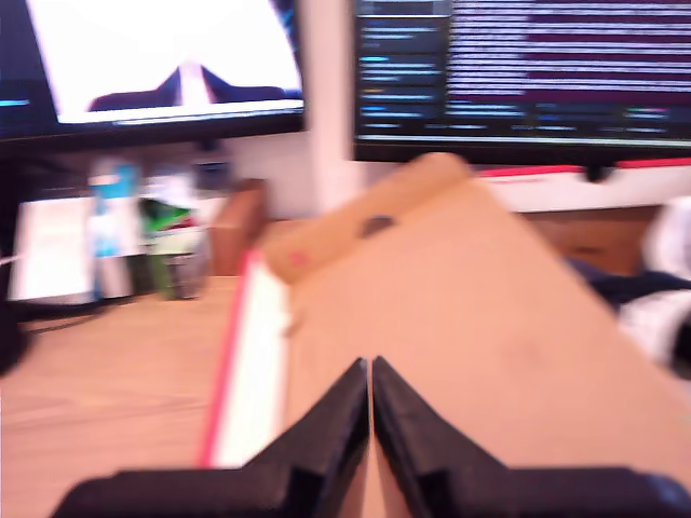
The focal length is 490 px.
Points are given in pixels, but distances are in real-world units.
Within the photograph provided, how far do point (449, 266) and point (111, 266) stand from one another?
31.5 cm

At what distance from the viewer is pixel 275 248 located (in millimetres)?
456

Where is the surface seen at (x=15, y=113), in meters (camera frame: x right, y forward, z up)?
(-0.332, 0.475, 0.151)

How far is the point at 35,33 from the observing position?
44.8 cm

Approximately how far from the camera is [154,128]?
51.6 centimetres

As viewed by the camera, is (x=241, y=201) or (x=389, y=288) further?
(x=241, y=201)

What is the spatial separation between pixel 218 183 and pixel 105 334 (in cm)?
25.9

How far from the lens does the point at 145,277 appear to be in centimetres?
46.6

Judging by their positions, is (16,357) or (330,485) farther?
(16,357)

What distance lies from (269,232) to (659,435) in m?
0.49

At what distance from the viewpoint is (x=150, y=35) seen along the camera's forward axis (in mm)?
476

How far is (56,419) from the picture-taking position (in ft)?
1.07

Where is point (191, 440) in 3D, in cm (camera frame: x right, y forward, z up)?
(-10.5, 31.0, -10.9)

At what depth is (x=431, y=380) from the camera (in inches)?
10.23

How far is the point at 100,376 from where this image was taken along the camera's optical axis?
0.37 meters

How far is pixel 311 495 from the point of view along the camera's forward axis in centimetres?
6.6

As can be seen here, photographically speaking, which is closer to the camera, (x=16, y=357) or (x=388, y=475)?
(x=388, y=475)

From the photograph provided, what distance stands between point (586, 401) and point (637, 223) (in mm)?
316

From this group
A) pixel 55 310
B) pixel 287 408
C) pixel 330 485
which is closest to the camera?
pixel 330 485

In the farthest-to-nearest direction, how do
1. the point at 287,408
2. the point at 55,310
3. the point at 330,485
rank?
the point at 55,310, the point at 287,408, the point at 330,485

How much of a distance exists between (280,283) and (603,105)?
331 millimetres

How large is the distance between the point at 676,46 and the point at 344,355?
0.39 meters

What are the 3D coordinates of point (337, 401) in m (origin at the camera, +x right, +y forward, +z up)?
(-0.004, 0.104, -0.028)
